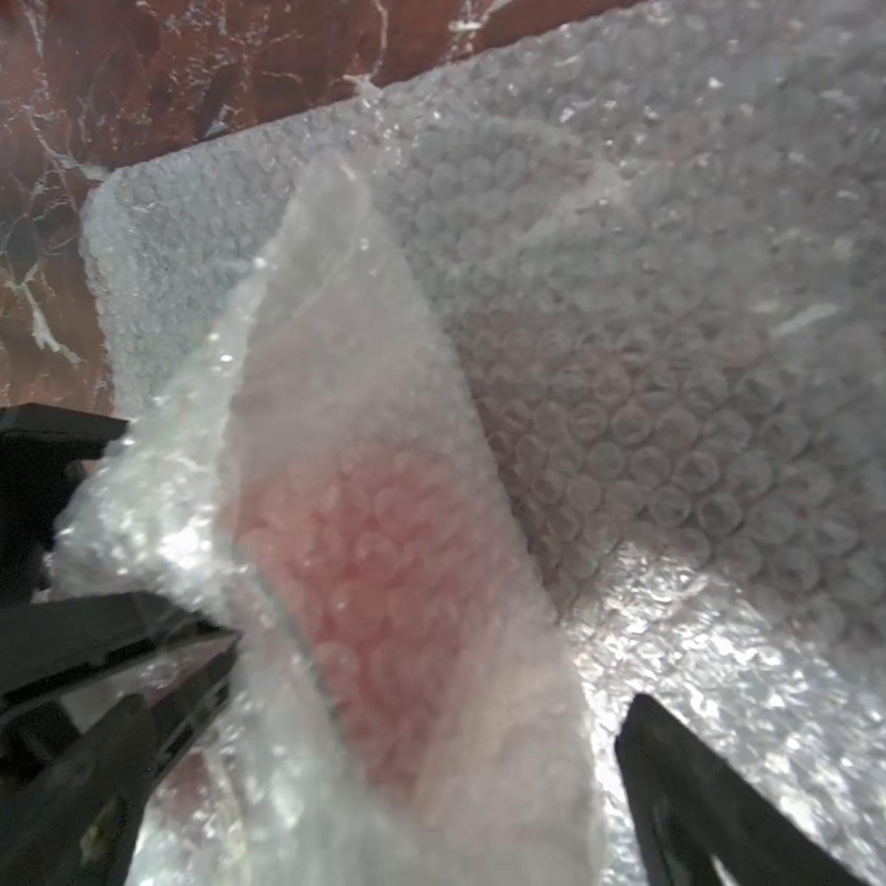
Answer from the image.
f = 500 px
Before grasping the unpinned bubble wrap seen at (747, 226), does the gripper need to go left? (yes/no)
no
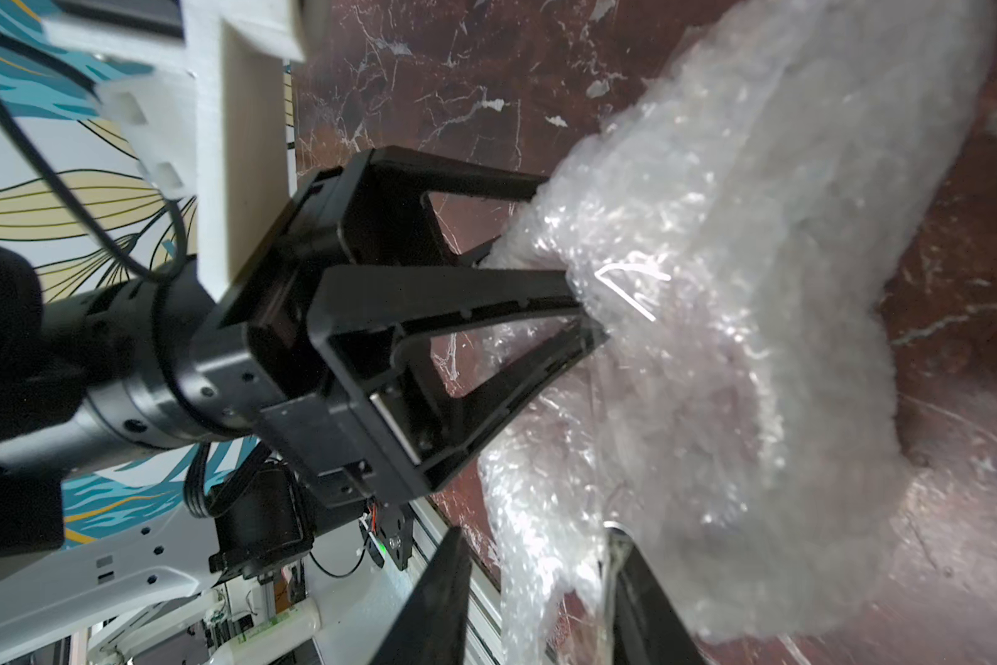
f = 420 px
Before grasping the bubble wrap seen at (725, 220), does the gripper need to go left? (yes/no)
no
